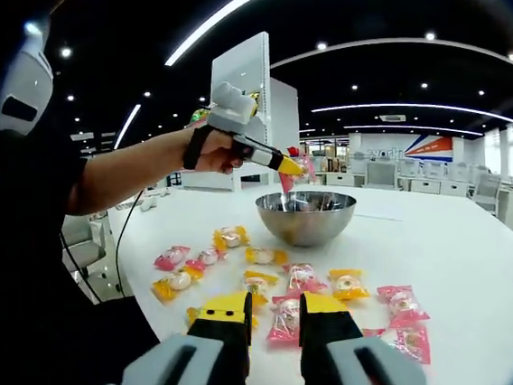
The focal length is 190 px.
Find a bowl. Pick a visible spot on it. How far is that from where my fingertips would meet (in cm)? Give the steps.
Where the fingertips would meet: pixel (290, 279), depth ≈ 12.8 cm
Bowl: pixel (304, 220), depth ≈ 29.1 cm
Forward = object depth − fingertip depth = 29.1 − 12.8 = 16.3 cm
Right of the fingertips ≈ 3.5 cm
Down from the fingertips ≈ -2.6 cm
Straight-line distance = √(forward² + right² + down²) = √(16.3² + 3.5² + (-2.6)²) = 16.9 cm
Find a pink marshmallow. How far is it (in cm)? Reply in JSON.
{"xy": [285, 321], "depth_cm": 16.2}
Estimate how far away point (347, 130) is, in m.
5.477
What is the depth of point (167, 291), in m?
0.204
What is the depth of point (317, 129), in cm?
570.0
